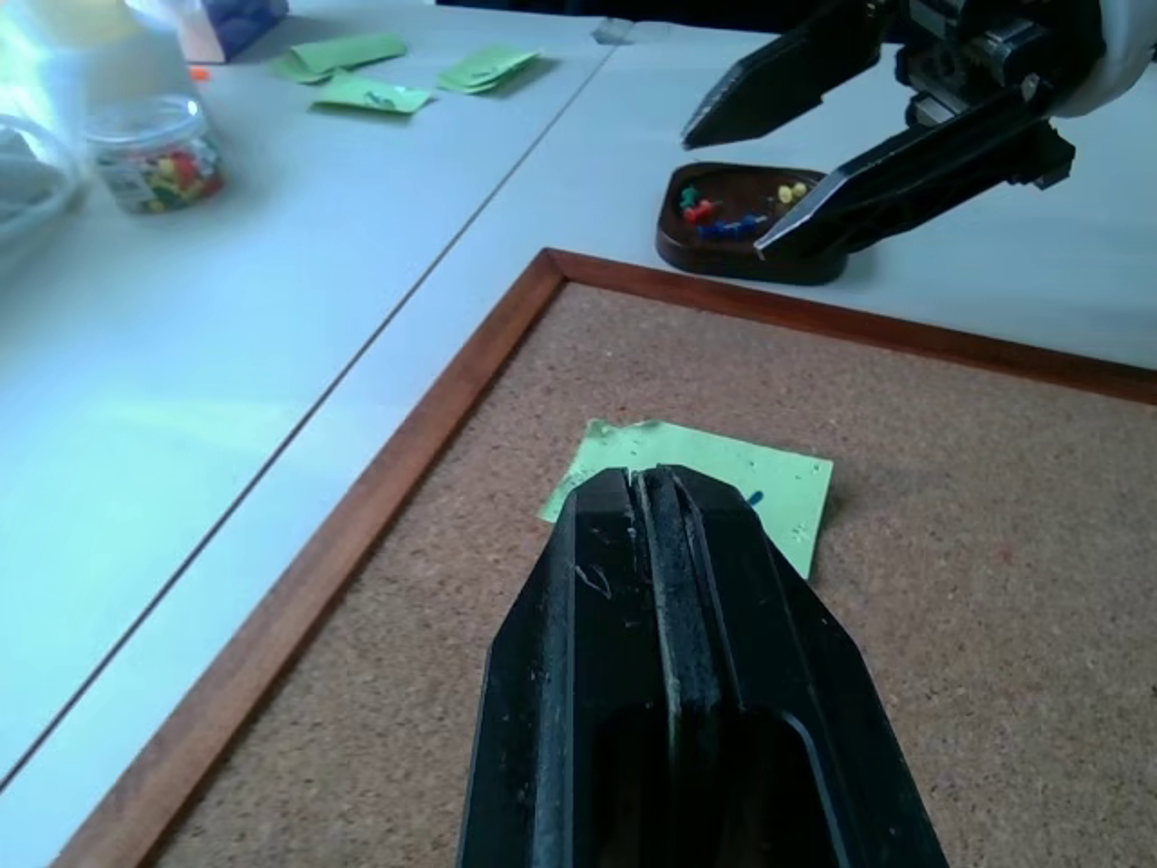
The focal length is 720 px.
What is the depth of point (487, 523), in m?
0.217
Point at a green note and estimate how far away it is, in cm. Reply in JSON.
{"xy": [311, 62], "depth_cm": 51.0}
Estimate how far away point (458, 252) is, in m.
0.345
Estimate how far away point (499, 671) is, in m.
0.065
